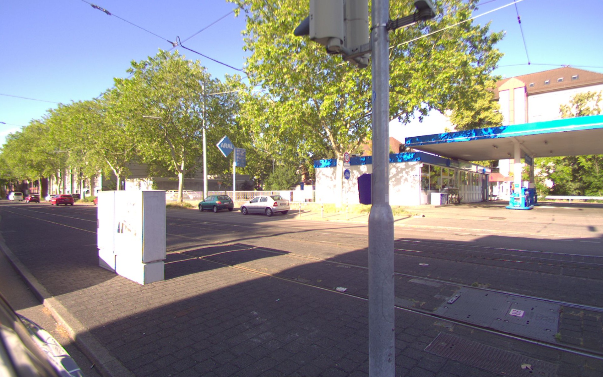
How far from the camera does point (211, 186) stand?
172 feet

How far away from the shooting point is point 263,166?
192ft

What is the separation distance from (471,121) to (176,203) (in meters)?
46.5

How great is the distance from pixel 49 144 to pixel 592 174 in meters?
77.7

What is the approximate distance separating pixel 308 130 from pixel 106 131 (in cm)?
3036

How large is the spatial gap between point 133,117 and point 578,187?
54.5 m

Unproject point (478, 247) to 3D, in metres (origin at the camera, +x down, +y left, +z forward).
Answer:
(1.41, -4.38, 7.55)

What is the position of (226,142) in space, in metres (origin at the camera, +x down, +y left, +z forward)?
(-4.27, 6.92, 30.76)

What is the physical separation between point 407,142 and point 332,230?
560 inches

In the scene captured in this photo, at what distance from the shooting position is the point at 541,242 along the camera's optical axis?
8979 millimetres

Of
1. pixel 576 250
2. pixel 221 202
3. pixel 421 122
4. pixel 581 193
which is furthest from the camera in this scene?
pixel 581 193

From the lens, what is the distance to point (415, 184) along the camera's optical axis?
2289cm

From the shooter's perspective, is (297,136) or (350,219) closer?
(350,219)

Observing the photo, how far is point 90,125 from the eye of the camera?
39.7m

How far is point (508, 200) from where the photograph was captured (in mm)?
42471

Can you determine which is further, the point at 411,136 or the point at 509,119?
the point at 509,119

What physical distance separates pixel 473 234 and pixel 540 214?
9.08 metres

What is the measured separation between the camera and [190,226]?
13.2m

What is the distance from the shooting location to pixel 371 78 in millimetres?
1858

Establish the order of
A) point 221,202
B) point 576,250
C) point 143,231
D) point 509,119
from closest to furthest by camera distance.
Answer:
1. point 143,231
2. point 576,250
3. point 221,202
4. point 509,119

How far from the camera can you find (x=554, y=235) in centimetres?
1076

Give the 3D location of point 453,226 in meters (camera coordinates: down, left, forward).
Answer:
(1.69, -7.01, 14.04)

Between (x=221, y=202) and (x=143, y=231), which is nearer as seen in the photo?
(x=143, y=231)
